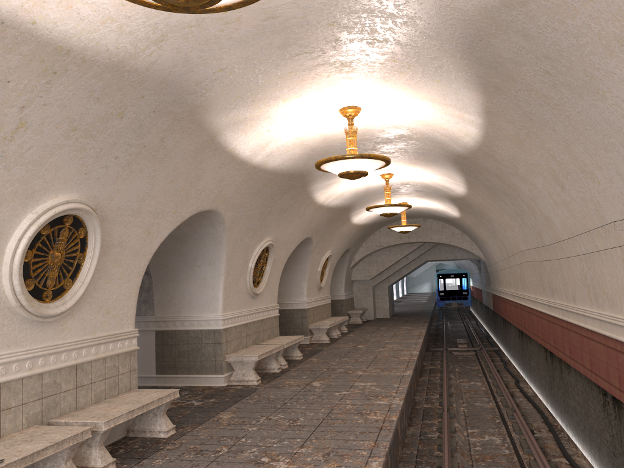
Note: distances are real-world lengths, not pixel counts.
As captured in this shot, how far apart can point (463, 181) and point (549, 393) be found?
4.51 meters

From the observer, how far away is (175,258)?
31.0ft

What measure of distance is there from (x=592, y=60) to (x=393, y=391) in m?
5.94

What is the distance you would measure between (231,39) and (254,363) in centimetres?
602

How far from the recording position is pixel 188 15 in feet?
14.1

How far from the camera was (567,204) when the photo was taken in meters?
6.35

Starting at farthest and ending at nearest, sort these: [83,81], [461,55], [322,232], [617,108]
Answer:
[322,232], [461,55], [83,81], [617,108]

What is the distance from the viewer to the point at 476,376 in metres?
15.2

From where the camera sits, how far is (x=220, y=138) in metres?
6.66

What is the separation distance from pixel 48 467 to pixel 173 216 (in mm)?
3302

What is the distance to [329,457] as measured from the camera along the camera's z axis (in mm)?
5309

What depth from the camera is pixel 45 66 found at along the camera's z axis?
13.1 feet

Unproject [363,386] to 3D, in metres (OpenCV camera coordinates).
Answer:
(0.84, 2.48, 8.80)

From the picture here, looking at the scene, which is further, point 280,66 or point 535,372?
point 535,372

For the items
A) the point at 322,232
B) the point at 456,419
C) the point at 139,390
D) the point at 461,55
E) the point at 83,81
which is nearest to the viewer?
the point at 83,81

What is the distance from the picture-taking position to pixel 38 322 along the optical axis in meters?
5.16

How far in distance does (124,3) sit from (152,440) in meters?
4.65

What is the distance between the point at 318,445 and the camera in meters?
5.74

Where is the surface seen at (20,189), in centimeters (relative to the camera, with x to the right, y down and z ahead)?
(-246, -37, 456)

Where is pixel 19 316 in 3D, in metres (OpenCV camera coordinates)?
(-2.67, 0.75, 4.92)

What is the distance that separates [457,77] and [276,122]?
2.54 m

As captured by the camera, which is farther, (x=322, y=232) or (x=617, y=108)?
(x=322, y=232)

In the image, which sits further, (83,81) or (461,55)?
(461,55)
